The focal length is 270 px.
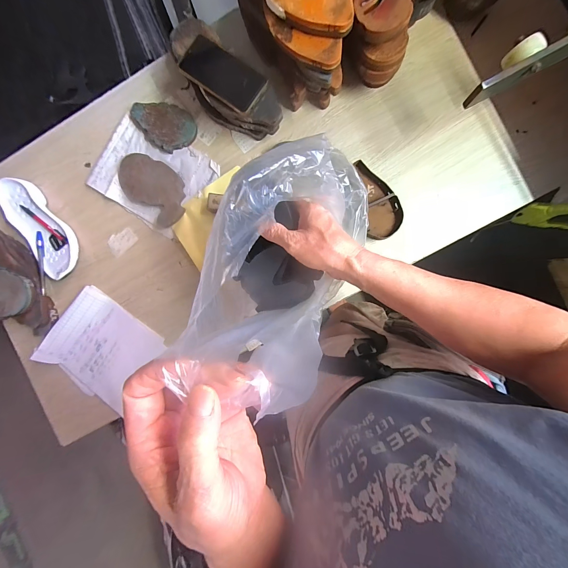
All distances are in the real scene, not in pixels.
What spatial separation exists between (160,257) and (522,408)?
639 millimetres

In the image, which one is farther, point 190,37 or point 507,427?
point 190,37

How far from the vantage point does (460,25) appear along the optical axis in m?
0.552

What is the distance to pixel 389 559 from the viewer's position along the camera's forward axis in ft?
0.540

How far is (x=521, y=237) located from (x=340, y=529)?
1.129 meters

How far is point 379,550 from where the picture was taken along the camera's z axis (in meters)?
0.173

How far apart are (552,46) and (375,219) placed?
12.53 inches

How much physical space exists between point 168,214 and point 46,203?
32.0cm

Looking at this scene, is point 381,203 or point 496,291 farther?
point 381,203

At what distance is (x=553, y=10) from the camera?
19.57 inches

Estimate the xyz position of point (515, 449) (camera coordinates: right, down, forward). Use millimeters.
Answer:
(153, 110, 178)

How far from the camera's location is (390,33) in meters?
0.441

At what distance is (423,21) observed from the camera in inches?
22.01

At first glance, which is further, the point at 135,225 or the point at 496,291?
the point at 135,225

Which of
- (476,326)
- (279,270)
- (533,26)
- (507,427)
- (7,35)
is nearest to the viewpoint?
(507,427)

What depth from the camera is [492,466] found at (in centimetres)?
17.4

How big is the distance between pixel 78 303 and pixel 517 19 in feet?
3.535

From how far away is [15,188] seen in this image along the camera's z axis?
0.618m

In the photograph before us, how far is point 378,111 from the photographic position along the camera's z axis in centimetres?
57.4

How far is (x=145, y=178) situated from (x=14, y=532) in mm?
2238

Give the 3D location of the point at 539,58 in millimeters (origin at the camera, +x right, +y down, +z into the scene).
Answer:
(341, -300, 357)

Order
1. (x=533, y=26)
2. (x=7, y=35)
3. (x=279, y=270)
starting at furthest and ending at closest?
(x=7, y=35) → (x=533, y=26) → (x=279, y=270)

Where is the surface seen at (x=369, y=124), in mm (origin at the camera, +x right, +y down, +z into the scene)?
(183, -342, 575)
